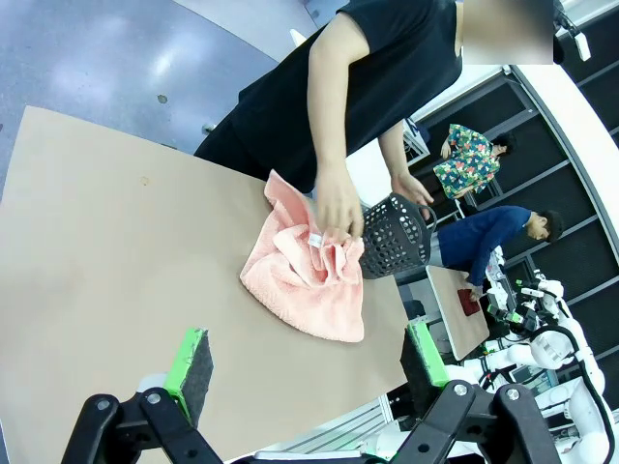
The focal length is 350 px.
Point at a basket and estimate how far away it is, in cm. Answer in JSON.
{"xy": [397, 234], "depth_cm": 93.2}
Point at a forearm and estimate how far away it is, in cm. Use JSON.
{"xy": [394, 150], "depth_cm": 104.0}
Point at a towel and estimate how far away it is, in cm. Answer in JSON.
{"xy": [310, 284], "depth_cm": 76.9}
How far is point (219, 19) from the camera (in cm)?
283.8
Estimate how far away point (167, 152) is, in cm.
66.4
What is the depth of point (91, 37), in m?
1.66
